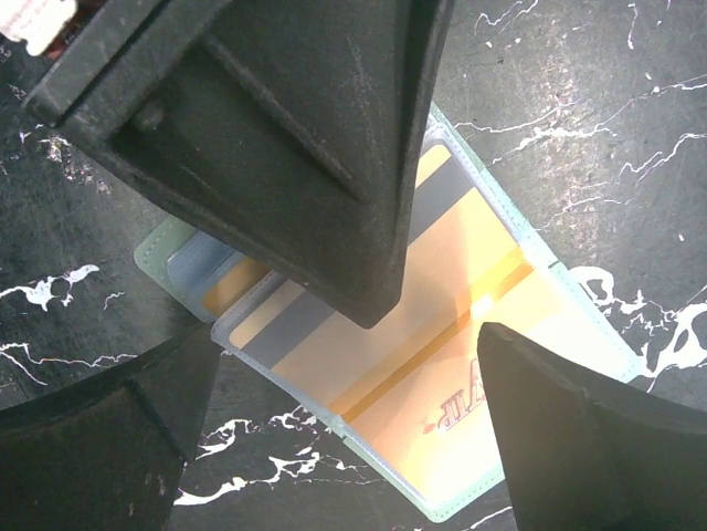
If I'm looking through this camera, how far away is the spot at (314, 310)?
6.2 in

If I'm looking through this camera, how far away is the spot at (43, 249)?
6.1 in

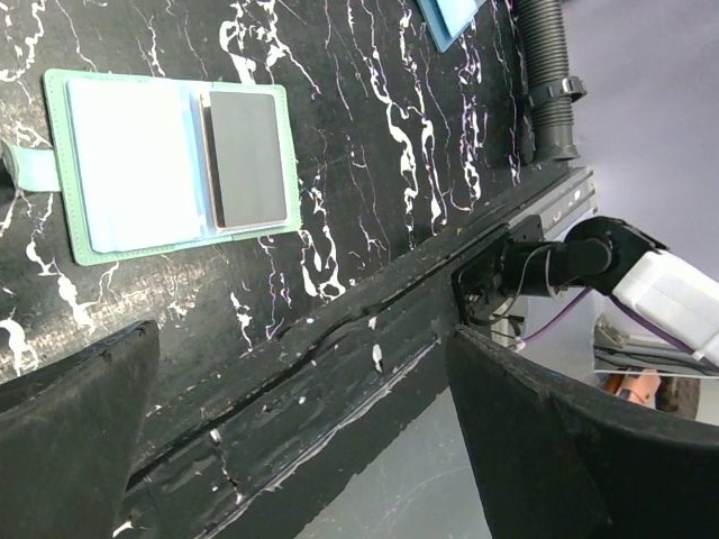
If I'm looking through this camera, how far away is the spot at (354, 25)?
15.9 in

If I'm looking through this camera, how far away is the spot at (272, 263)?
13.8 in

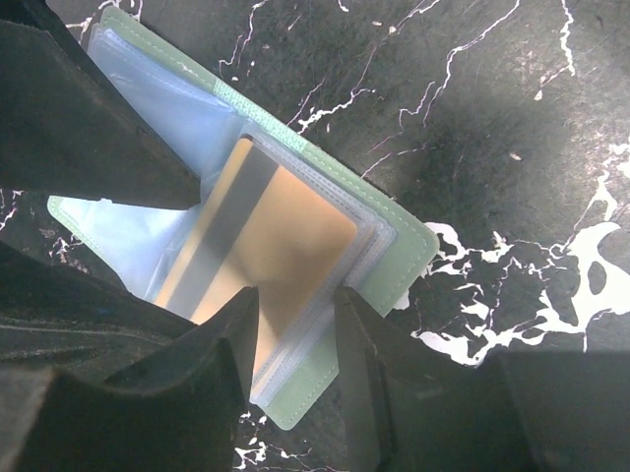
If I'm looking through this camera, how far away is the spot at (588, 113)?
4.7 in

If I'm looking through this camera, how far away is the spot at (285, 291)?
6.3 in

